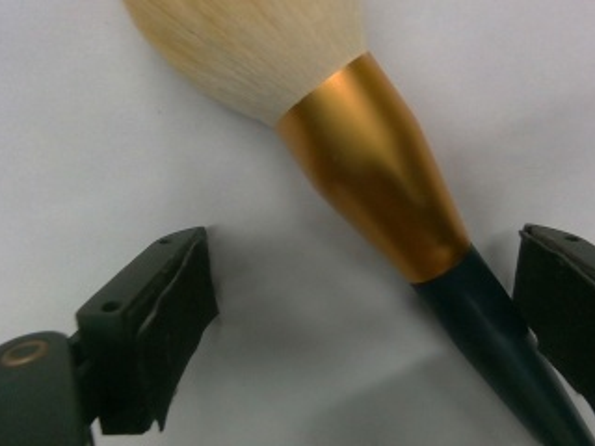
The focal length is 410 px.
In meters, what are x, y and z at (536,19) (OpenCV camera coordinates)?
(0.058, -0.050, 0.094)

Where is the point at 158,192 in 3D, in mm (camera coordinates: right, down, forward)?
(-33, -7, 99)

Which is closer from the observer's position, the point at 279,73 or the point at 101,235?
the point at 279,73

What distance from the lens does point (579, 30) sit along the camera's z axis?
94 millimetres

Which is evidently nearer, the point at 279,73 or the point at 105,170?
the point at 279,73

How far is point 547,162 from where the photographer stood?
9.7 centimetres

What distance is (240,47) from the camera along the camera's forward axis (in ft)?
0.22

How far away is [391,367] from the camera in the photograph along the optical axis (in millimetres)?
103

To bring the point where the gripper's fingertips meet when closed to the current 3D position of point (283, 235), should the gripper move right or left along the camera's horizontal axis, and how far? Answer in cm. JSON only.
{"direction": "left", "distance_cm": 2.0}

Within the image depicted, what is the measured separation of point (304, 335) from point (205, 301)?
28 millimetres

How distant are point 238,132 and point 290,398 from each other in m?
0.07

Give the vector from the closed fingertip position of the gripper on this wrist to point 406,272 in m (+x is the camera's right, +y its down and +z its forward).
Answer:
(0.006, 0.003, -0.027)

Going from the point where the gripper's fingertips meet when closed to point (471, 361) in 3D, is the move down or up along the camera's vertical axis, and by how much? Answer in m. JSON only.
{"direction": "down", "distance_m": 0.025}

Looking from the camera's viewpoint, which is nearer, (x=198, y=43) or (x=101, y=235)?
(x=198, y=43)

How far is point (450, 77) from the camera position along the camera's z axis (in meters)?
0.10

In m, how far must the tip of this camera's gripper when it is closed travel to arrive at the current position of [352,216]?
0.03

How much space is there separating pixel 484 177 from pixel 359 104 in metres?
0.05

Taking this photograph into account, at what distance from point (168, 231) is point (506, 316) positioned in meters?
0.08

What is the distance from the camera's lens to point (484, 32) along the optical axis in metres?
0.09

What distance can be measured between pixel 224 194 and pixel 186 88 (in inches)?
1.03

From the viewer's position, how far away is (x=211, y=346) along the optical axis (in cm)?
10.3

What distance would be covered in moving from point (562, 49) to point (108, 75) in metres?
0.11

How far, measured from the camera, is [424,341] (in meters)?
0.10

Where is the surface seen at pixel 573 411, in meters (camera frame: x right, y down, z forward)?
(0.062, 0.043, 0.086)

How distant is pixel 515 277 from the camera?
8.4 centimetres
